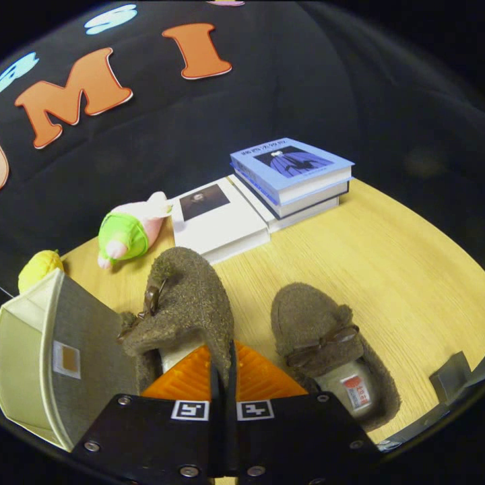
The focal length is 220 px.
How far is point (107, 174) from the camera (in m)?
0.595
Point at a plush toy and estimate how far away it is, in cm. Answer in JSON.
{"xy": [129, 228], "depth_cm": 38.8}
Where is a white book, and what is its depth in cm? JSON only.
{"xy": [219, 226], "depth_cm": 39.0}
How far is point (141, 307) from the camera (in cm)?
35.3
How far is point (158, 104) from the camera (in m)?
0.492
